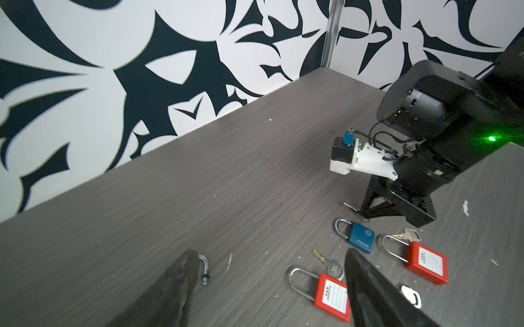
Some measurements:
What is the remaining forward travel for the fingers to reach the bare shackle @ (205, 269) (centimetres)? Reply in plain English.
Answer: The bare shackle @ (205, 269) lies ahead of the gripper tips, along the gripper axis, by 12.2 centimetres.
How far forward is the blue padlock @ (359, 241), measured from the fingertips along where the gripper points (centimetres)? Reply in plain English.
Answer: Projected onto the approach axis, the distance from the fingertips to the blue padlock @ (359, 241) comes to 14.8 centimetres.
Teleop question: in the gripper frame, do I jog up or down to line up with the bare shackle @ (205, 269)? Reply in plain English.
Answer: In the gripper's frame, pointing straight at the bare shackle @ (205, 269) requires the gripper to move down.
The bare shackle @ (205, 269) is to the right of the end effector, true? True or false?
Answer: false
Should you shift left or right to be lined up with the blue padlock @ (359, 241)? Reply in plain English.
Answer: For alignment with the blue padlock @ (359, 241), the direction of travel is right.
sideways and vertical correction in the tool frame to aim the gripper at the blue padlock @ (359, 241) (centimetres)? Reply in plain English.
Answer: To line the gripper up with the blue padlock @ (359, 241) in its own frame, it should move 15.2 centimetres to the right and 16.5 centimetres down.
